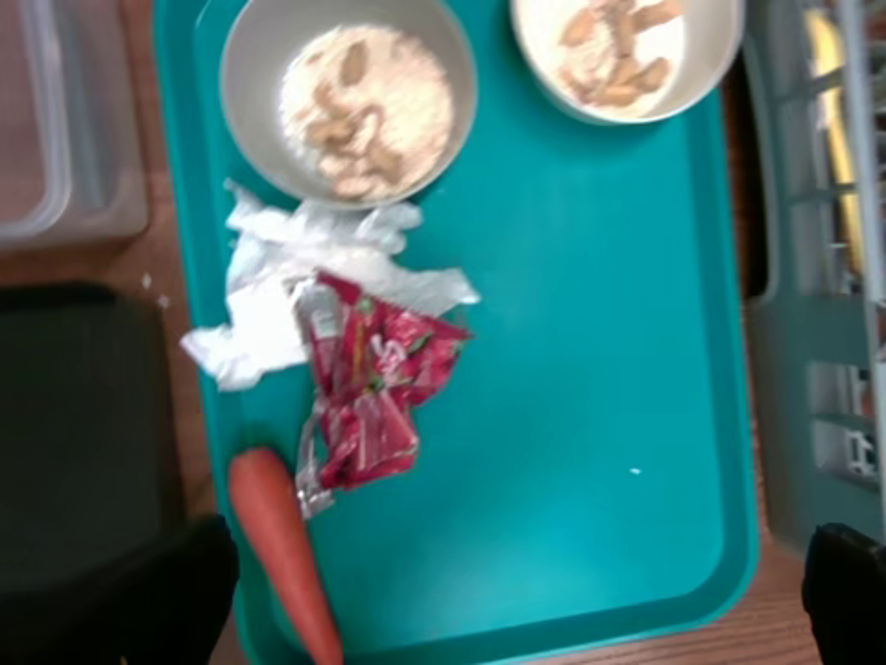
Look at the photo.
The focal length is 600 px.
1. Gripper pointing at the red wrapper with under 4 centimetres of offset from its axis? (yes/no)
no
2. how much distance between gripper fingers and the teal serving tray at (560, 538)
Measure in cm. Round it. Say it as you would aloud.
twenty-eight centimetres
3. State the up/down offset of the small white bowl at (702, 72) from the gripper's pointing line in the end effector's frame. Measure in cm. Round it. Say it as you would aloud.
six centimetres up
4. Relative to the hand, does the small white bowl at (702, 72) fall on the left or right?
right
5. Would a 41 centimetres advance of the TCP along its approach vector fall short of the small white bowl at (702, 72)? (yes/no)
no
